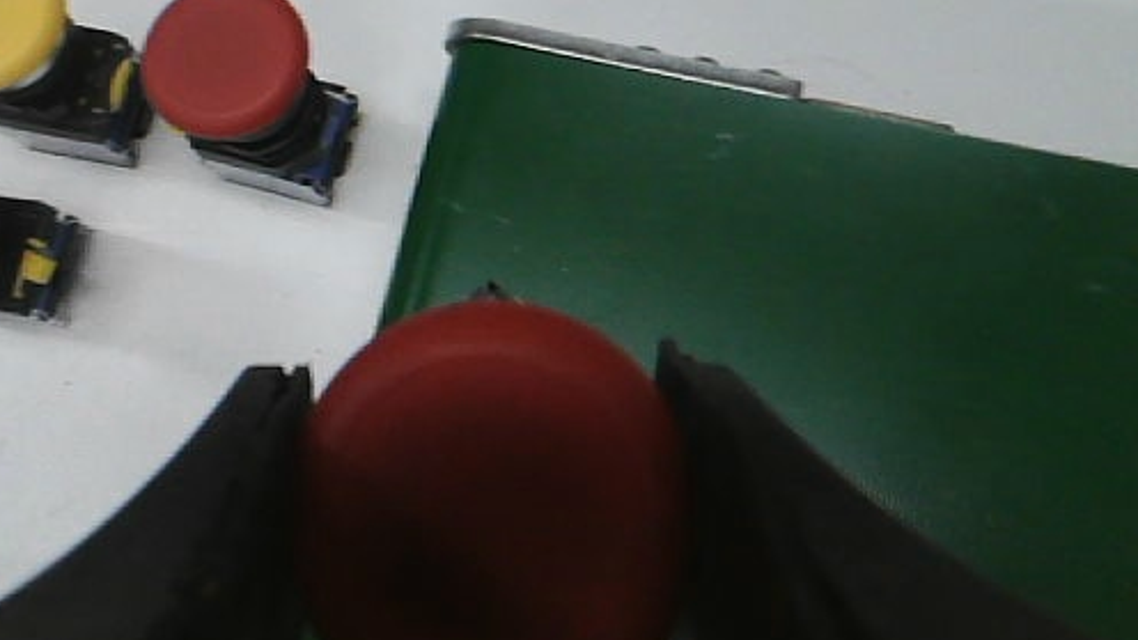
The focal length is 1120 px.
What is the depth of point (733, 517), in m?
0.098
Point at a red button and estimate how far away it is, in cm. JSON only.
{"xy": [225, 67], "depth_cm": 25.1}
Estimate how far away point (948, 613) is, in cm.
7.3
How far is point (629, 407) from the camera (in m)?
0.105
